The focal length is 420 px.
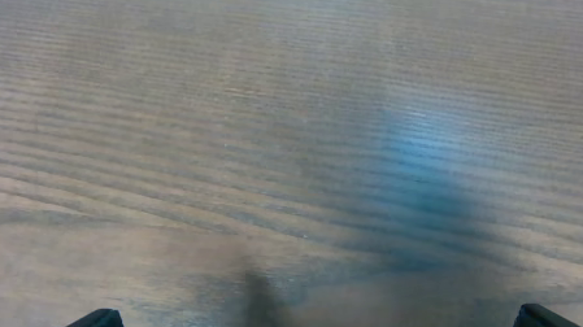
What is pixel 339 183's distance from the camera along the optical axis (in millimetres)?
201

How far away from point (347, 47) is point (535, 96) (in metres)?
0.11

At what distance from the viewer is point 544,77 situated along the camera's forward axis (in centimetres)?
22.8

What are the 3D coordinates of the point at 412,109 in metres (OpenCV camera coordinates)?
(0.064, -0.028, 0.220)

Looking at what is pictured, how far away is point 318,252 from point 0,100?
190 mm

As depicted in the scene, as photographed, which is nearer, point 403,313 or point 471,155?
point 403,313

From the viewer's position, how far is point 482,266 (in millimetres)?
178

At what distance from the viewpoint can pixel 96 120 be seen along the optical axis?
0.23 meters

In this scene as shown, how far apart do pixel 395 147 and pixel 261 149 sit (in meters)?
0.07

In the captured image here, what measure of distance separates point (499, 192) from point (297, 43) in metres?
0.14

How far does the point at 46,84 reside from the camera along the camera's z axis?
23.7 cm

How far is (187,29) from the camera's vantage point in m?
0.25

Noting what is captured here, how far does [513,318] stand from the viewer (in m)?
0.17

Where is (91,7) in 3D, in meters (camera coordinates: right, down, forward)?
(-0.122, -0.096, 0.267)

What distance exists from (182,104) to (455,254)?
6.10 inches

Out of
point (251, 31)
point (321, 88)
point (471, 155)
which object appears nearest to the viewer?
point (471, 155)

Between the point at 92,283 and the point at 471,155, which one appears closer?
the point at 92,283

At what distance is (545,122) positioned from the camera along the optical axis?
0.699 feet

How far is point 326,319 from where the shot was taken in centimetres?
17.0

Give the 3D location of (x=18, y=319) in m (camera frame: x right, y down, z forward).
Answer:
(-0.113, 0.065, 0.176)

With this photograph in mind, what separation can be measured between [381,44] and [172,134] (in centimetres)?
12.7

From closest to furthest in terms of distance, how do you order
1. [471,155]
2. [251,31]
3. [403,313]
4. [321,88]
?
[403,313] < [471,155] < [321,88] < [251,31]

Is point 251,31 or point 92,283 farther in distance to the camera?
point 251,31
